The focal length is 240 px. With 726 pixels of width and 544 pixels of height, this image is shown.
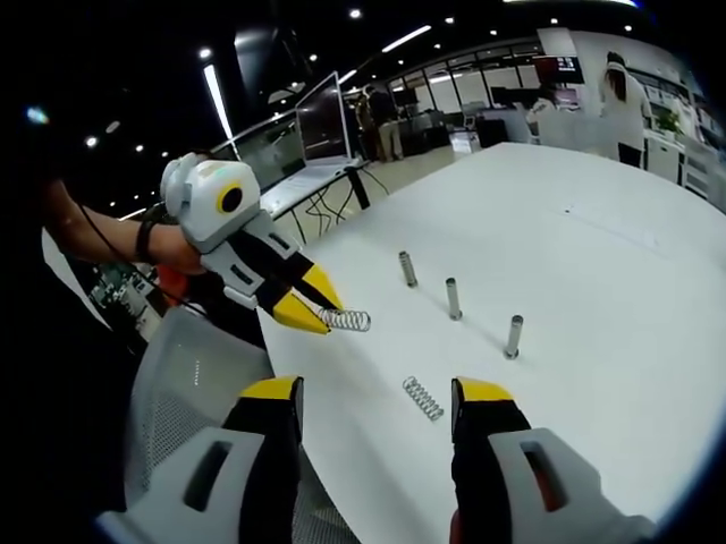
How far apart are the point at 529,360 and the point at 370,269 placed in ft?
0.975

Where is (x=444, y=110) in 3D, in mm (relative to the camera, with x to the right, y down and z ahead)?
(1639, -3783, 4320)

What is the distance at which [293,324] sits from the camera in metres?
0.185

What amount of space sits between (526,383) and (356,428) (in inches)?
6.92

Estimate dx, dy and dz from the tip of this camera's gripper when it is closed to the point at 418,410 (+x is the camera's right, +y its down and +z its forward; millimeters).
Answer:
(41, 69, 81)

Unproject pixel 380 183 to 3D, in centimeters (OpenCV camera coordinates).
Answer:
(13.5, -144.7, 349.7)

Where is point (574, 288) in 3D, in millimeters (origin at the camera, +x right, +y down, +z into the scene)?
(265, 15, 231)

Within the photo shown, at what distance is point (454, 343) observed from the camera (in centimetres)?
25.2

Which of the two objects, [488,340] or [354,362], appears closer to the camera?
[488,340]

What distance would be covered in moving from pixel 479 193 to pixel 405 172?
3355 mm

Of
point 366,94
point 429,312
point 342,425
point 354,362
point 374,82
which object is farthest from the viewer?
point 374,82

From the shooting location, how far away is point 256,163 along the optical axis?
15.736ft

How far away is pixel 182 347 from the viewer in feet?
0.745

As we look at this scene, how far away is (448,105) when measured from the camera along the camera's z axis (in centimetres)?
423.5

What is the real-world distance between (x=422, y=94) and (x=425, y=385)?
5.914 meters

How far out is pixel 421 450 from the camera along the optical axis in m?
0.172

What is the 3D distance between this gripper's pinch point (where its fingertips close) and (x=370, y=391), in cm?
13.2

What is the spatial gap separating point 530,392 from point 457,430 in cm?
15.7

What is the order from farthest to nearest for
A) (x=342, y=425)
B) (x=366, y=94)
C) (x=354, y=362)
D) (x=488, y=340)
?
(x=366, y=94) > (x=354, y=362) > (x=488, y=340) > (x=342, y=425)

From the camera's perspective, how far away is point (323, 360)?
297 mm

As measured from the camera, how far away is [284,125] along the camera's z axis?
15.219 ft

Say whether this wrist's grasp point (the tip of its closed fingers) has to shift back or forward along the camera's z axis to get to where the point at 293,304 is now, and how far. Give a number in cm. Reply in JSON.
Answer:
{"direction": "forward", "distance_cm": 5.9}

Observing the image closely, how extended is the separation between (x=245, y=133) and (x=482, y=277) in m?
6.172

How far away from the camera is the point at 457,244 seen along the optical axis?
0.393 m

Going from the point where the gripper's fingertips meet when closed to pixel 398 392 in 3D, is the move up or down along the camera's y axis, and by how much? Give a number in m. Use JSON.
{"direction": "down", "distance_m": 0.059}

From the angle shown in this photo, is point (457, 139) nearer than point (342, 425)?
No

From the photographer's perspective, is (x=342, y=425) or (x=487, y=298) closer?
(x=342, y=425)
